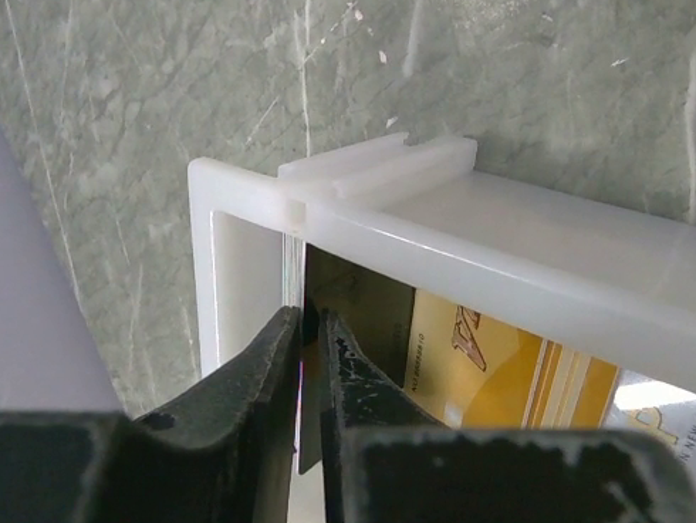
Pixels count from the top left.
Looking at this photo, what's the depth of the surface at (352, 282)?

15.7 centimetres

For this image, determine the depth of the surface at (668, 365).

9.2 centimetres

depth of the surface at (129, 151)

28.6 centimetres

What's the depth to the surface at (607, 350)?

9.7 centimetres

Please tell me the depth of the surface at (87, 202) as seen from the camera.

33.4 centimetres

